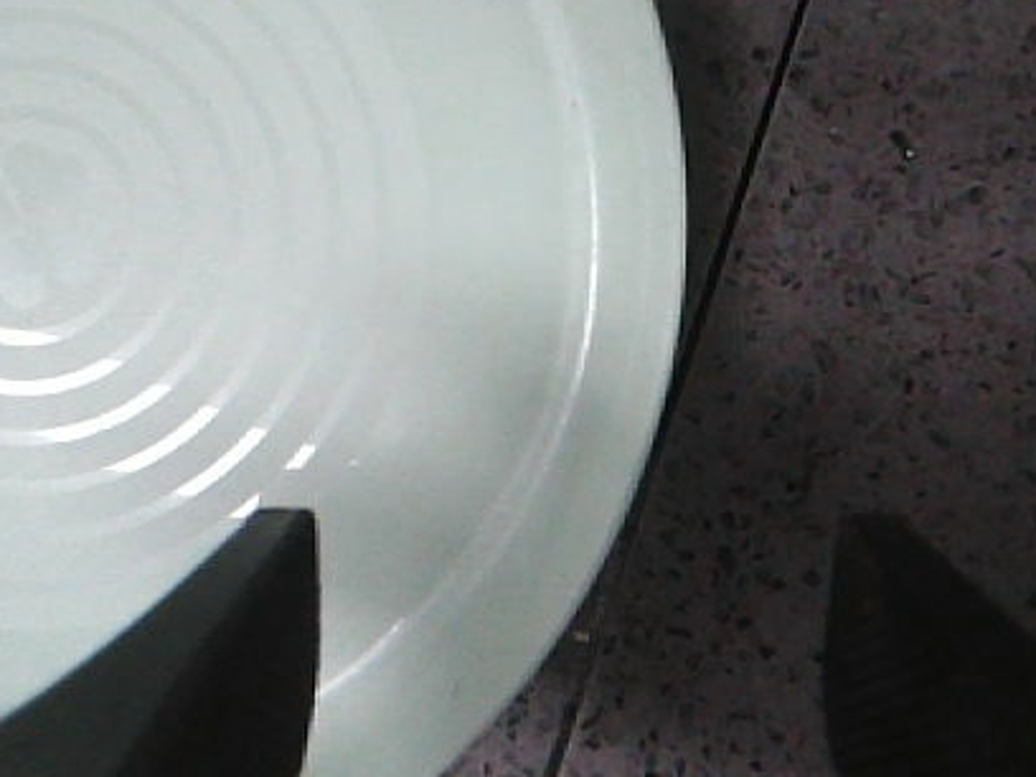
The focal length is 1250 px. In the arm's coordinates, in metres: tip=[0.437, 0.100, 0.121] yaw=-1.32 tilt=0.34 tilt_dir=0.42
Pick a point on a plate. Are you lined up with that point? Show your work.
Plate: at (224, 128)
Where the gripper would land: (595, 508)
Offset right in the image ≈ -0.054 m
Offset up in the image ≈ 0.049 m
Image right, in the arm's axes = (cos(yaw), sin(yaw)) = (cos(-1.32), sin(-1.32)) = (0.248, -0.969)
Image up, in the arm's axes = (-sin(yaw), cos(yaw)) = (0.969, 0.248)
Move = offset right × image right + offset up × image up = -0.054 × (0.248, -0.969) + 0.049 × (0.969, 0.248) = (0.034, 0.064) m
New position = tip + move = (0.437, 0.100) + (0.034, 0.064) = (0.471, 0.164) m
Length of the move = √(0.034² + 0.064²) = 0.072 m
Lined up (within 0.02 m)? 0.072 ≥ 0.02, so no
